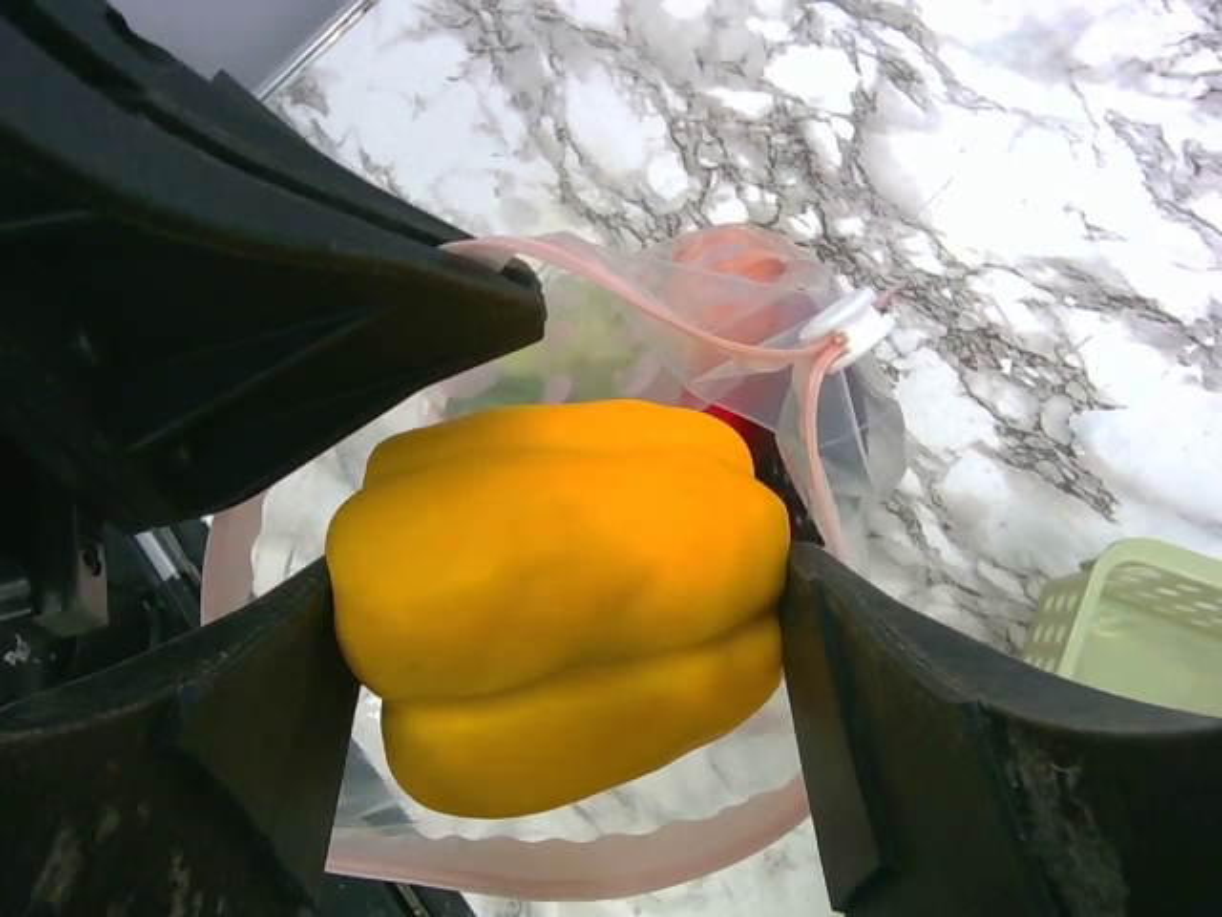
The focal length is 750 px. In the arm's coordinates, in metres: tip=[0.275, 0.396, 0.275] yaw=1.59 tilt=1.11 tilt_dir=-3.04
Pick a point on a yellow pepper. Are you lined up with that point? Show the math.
Yellow pepper: at (558, 577)
Spot straight below the gripper: (587, 562)
Error right in the picture: about 0.004 m
Error up in the picture: about -0.006 m
Picture right, in the arm's axes = (cos(yaw), sin(yaw)) = (cos(1.59), sin(1.59)) = (-0.019, 1.000)
Picture up, in the arm's axes = (-sin(yaw), cos(yaw)) = (-1.000, -0.019)
Move = error right * picture right + error up * picture up = 0.004 * (-0.019, 1.000) + (-0.006) * (-1.000, -0.019) = (0.006, 0.004) m
New position = tip + move = (0.275, 0.396) + (0.006, 0.004) = (0.281, 0.400) m
Distance to move = sqrt(0.006^2 + 0.004^2) = 0.007 m
Lined up (within 0.02 m)? 0.007 < 0.02, so yes
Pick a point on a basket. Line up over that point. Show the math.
Basket: at (1131, 625)
Spot straight below the gripper: (587, 562)
Error right in the picture: about 0.207 m
Error up in the picture: about -0.014 m
Picture right, in the arm's axes = (cos(yaw), sin(yaw)) = (cos(1.59), sin(1.59)) = (-0.019, 1.000)
Picture up, in the arm's axes = (-sin(yaw), cos(yaw)) = (-1.000, -0.019)
Move = error right * picture right + error up * picture up = 0.207 * (-0.019, 1.000) + (-0.014) * (-1.000, -0.019) = (0.010, 0.207) m
New position = tip + move = (0.275, 0.396) + (0.010, 0.207) = (0.285, 0.603) m
Distance to move = sqrt(0.010^2 + 0.207^2) = 0.207 m
Lined up before the move (within 0.02 m)? 0.207 >= 0.02, so no
